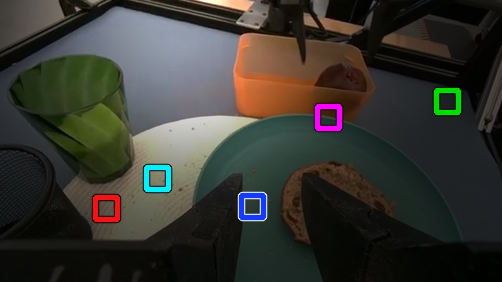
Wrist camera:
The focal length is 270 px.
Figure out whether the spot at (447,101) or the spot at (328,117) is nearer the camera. The spot at (328,117)
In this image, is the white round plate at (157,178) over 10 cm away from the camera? Yes
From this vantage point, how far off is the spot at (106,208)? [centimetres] 28.3 cm
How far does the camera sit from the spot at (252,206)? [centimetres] 29.2 cm
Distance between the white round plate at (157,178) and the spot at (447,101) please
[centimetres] 48.2 cm
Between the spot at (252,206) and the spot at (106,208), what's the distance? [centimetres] 15.4 cm
